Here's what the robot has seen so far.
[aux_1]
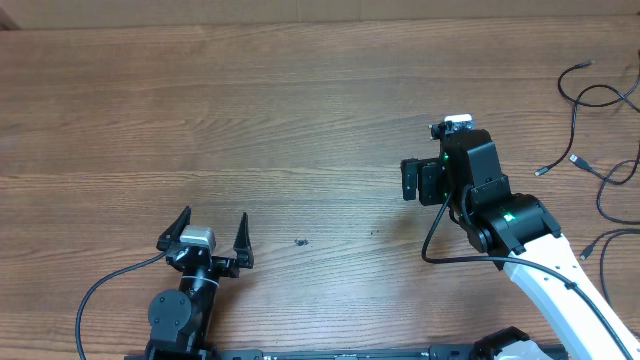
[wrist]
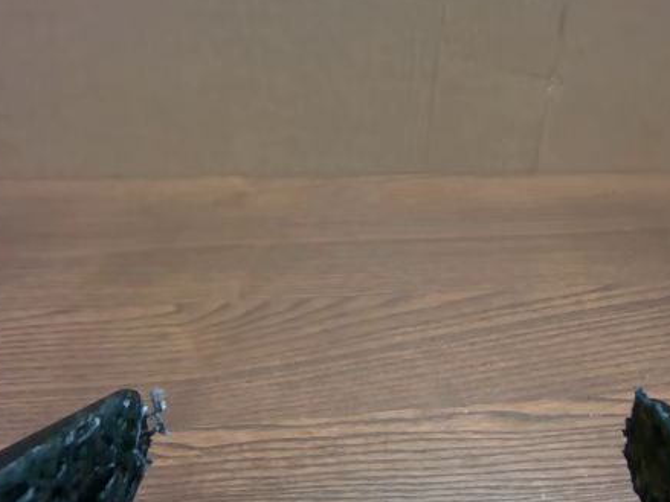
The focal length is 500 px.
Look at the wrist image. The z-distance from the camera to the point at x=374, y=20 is 539mm.
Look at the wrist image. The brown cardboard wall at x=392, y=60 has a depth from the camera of 560mm.
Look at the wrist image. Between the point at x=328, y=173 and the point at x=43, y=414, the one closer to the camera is the point at x=43, y=414.
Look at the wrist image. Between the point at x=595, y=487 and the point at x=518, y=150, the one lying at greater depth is the point at x=518, y=150.
